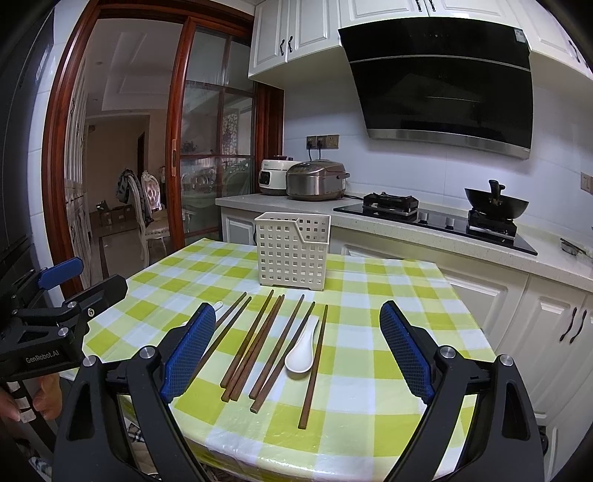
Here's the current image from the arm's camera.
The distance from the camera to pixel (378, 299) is 44.5 cm.
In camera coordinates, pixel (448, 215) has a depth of 90.2 cm.
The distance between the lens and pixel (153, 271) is 52.6 cm.
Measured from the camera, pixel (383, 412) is 19.9 cm away.
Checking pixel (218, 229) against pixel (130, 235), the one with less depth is pixel (218, 229).
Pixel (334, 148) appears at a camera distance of 138.3 cm.
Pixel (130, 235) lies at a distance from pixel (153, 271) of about 400.5 cm.
